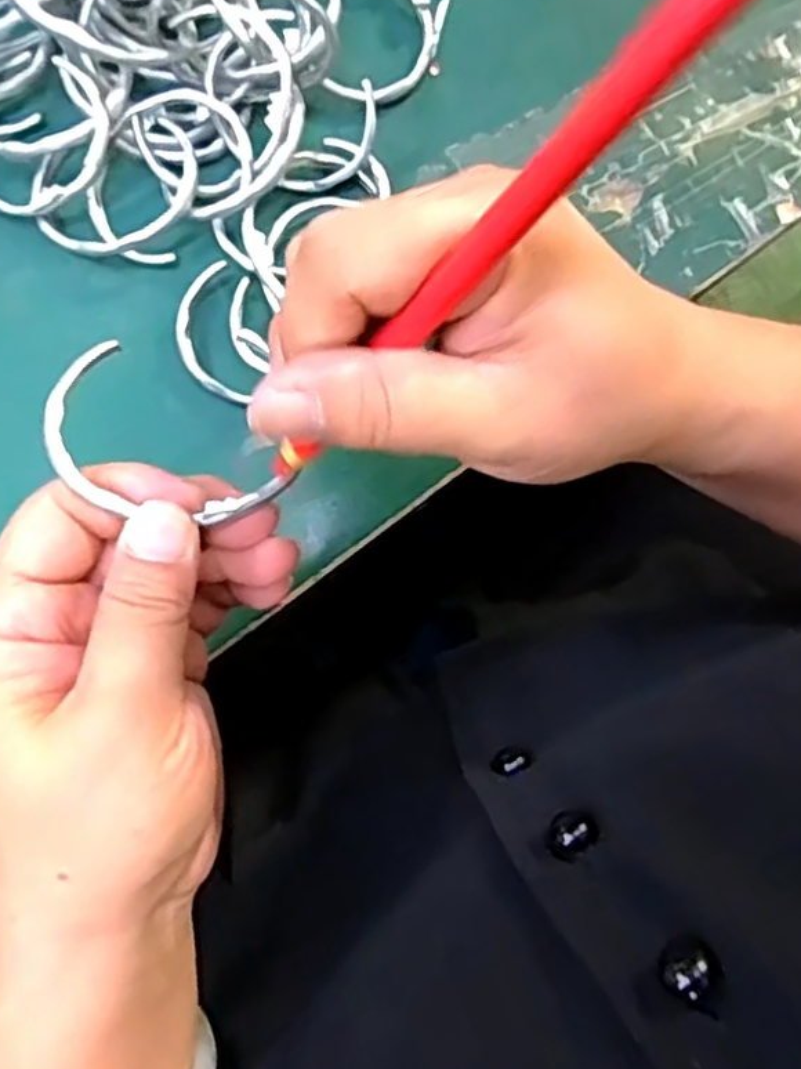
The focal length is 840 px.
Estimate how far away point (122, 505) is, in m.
0.21
